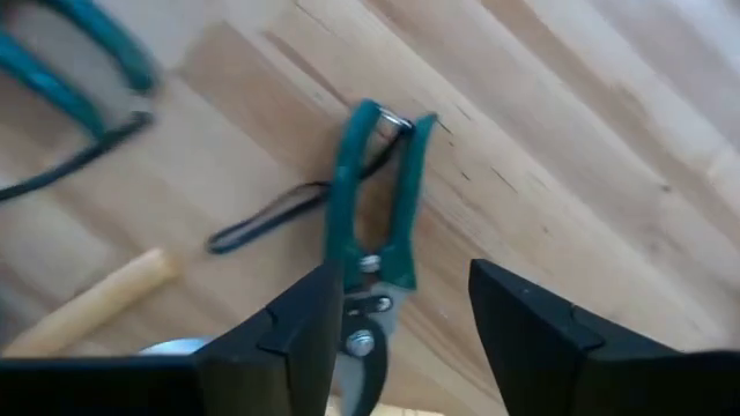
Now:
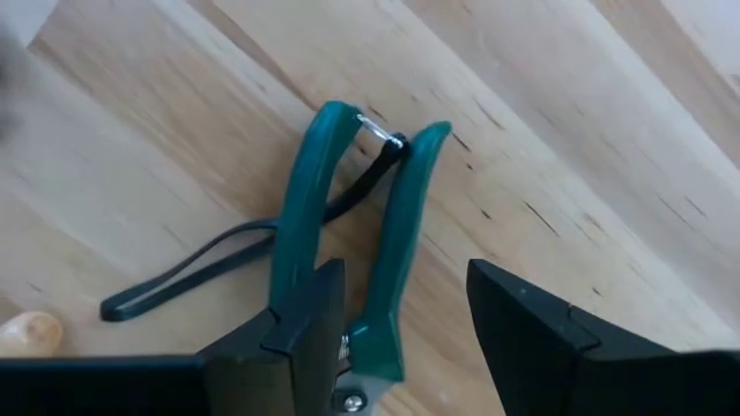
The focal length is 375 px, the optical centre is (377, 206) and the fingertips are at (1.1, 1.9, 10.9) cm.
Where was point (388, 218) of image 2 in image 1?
[400, 180]
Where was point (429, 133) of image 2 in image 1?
[425, 119]
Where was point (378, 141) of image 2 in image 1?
[392, 125]
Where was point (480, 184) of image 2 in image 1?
[459, 156]
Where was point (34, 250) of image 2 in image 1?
[161, 204]
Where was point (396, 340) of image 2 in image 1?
[411, 260]
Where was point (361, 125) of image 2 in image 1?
[380, 116]
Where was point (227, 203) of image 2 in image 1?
[291, 170]
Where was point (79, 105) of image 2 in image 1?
[198, 107]
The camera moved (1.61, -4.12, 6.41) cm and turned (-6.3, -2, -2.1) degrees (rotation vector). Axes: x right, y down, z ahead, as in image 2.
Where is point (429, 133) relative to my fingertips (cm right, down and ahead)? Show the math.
Match in image 1: (425, 119)
Lens distortion: small
Corrected for the turn = (425, 119) rotated by (6.3, 2, 2.1) degrees = (444, 76)
Disparity in y = 76 - 133 = -57 px
Pixels from centre = 76 - 206 = -130 px
Depth = (focal length * move down - pixels from centre * move ahead) / disparity = (375 * (-4.12) - (-130) * 6.41) / (-57) = (-1545 - (-833.3)) / (-57) = -711.7 / (-57) = 12.5 cm
Right of the camera = (x - centre x) * depth / focal length = (429 - 377) * 12.5 / 375 = 1.7 cm
Down from the camera = (y - centre y) * depth / focal length = (133 - 206) * 12.5 / 375 = -2.4 cm
From the fingertips = (right, down, depth) - fingertips = (1.7, -2.4, 12.5) - (1.1, 1.9, 10.9) = (0.6, -4.3, 1.6) cm
Is that point where the fingertips would close? no
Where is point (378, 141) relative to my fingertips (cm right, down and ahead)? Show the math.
Match in image 1: (392, 125)
Lens distortion: small
Corrected for the turn = (392, 125) rotated by (6.3, 2, 2.1) degrees = (410, 81)
Disparity in y = 81 - 141 = -60 px
Pixels from centre = 81 - 206 = -125 px
Depth = (focal length * move down - pixels from centre * move ahead) / disparity = (375 * (-4.12) - (-125) * 6.41) / (-60) = (-1545 - (-801.25)) / (-60) = -743.75 / (-60) = 12.4 cm
Right of the camera = (x - centre x) * depth / focal length = (378 - 377) * 12.4 / 375 = 0.0 cm
Down from the camera = (y - centre y) * depth / focal length = (141 - 206) * 12.4 / 375 = -2.1 cm
From the fingertips = (right, down, depth) - fingertips = (0.0, -2.1, 12.4) - (1.1, 1.9, 10.9) = (-1.1, -4.0, 1.5) cm
Is that point where the fingertips would close? no
